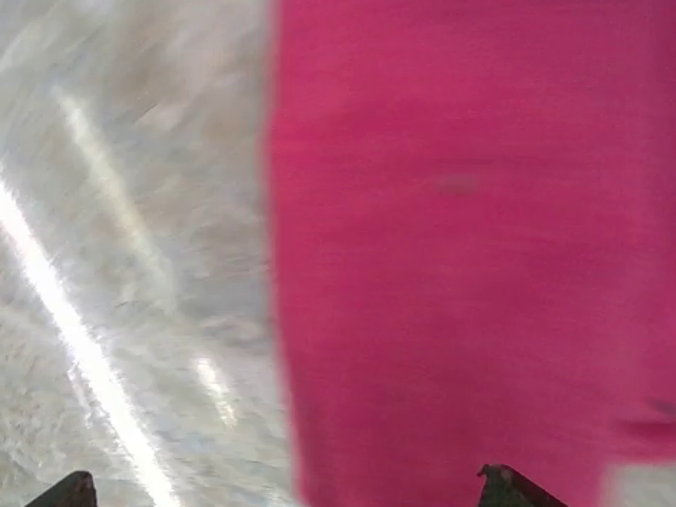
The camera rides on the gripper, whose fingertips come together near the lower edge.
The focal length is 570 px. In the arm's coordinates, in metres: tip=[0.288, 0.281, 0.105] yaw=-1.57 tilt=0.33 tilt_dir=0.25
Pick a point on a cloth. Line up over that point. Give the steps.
Cloth: at (499, 128)
Going straight down, the gripper lands at: (308, 361)
Gap right in the picture ≈ 0.056 m
Gap up in the picture ≈ 0.073 m
Picture right, in the arm's axes = (cos(yaw), sin(yaw)) = (cos(-1.57), sin(-1.57)) = (0.001, -1.000)
Picture up, in the arm's axes = (-sin(yaw), cos(yaw)) = (1.000, 0.001)
Move = gap right × picture right + gap up × picture up = 0.056 × (0.001, -1.000) + 0.073 × (1.000, 0.001) = (0.073, -0.056) m
Target = tip + move = (0.288, 0.281) + (0.073, -0.056) = (0.361, 0.225) m
Length of the move = √(0.073² + (-0.056)²) = 0.092 m
Lined up already (within 0.02 m)? 0.092 ≥ 0.02, so no
